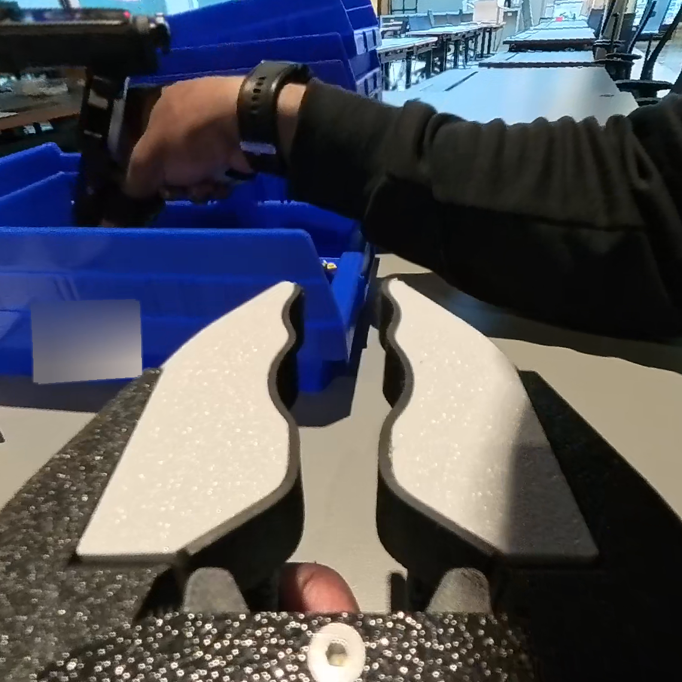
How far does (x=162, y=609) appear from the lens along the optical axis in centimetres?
6.3

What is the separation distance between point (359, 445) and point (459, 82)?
2066 millimetres

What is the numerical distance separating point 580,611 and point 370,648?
0.026 m

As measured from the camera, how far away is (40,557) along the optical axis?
2.46 inches

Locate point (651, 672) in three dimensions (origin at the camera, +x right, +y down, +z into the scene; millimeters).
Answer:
(33, 35, 52)

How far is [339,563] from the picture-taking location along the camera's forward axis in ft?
0.637

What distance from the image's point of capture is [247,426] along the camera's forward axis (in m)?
0.081

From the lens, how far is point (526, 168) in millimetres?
287

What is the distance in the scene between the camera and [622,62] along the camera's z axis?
3.025 metres

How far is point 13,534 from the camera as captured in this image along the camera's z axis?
0.213 feet

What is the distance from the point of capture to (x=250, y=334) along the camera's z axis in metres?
0.103

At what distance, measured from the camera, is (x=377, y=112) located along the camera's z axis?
29.7cm

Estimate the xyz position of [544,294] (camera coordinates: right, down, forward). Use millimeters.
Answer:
(131, -31, 308)

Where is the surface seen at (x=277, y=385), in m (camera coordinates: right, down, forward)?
(-0.012, 0.008, 0.094)
